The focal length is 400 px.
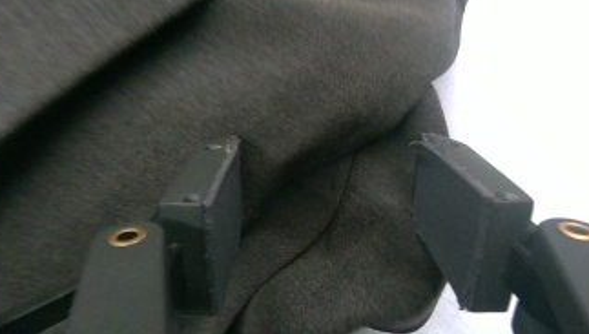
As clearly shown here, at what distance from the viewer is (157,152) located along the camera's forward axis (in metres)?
0.123

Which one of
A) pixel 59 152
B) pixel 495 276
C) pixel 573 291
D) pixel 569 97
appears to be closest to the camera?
pixel 573 291

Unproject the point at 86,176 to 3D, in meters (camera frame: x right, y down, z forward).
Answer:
(-0.064, 0.003, 0.122)

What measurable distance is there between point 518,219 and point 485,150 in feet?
0.343

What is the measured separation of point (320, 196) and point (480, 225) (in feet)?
0.239

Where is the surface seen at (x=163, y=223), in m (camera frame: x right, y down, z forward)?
(-0.027, 0.012, 0.082)

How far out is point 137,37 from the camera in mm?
115

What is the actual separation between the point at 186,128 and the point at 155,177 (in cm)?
1.8

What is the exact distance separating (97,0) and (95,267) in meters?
0.079

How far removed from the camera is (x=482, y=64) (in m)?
0.198

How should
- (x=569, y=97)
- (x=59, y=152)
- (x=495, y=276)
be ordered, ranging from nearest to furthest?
(x=495, y=276) < (x=59, y=152) < (x=569, y=97)

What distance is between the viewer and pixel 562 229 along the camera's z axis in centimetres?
7.3

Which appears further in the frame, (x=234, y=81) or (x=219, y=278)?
(x=234, y=81)

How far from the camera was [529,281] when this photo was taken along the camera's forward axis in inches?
2.95

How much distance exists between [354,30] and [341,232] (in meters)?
0.070

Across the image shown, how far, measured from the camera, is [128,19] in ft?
0.372

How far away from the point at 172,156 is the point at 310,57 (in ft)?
0.176

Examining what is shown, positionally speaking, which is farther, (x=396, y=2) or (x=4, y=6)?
(x=396, y=2)

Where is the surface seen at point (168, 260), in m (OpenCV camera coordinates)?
(-0.025, 0.018, 0.077)

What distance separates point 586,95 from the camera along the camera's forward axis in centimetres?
17.7

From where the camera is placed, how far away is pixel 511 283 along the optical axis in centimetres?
8.1

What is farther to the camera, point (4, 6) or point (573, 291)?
point (4, 6)

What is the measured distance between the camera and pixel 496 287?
0.084 meters
